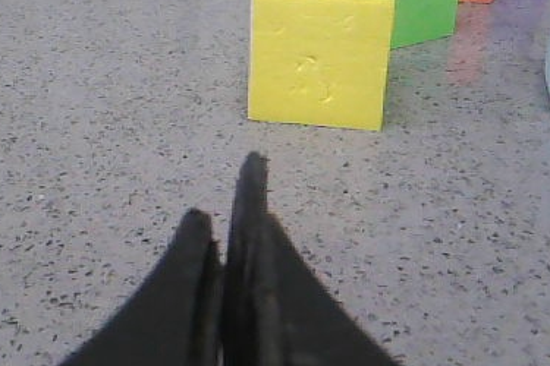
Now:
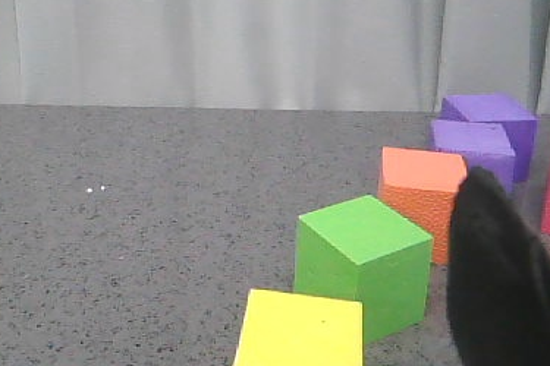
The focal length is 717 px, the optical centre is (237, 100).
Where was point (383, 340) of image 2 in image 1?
[410, 46]
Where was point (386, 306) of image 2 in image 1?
[416, 3]
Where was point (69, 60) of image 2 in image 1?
out of view
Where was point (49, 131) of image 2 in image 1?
out of view
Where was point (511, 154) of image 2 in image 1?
out of view
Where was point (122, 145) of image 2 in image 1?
out of view
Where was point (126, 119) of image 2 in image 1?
out of view
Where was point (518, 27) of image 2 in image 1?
out of view
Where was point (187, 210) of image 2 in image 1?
out of view
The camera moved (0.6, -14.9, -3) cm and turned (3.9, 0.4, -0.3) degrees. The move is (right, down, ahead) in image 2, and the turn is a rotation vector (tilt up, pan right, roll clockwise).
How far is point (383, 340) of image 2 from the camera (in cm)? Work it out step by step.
In image 1: (410, 46)
Lens distortion: small
Without the rotation = (410, 46) rotated by (-3.9, -0.4, 0.3) degrees = (404, 96)
Disparity in y = 96 - 340 = -244 px
Pixels from centre = 96 - 100 = -4 px
Depth = (focal length × move down - pixels from centre × move ahead) / disparity = (717 × (-14.9) - (-4) × (-3)) / (-244) = (-10683.3 - 12) / (-244) = -10695.3 / (-244) = 43.8 cm
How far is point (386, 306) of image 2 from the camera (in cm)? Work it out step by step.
In image 1: (416, 3)
Lens distortion: small
Without the rotation = (416, 3) rotated by (-3.9, -0.4, 0.3) degrees = (410, 53)
Disparity in y = 53 - 306 = -253 px
Pixels from centre = 53 - 100 = -47 px
Depth = (focal length × move down - pixels from centre × move ahead) / disparity = (717 × (-14.9) - (-47) × (-3)) / (-253) = (-10683.3 - 141) / (-253) = -10824.3 / (-253) = 42.8 cm
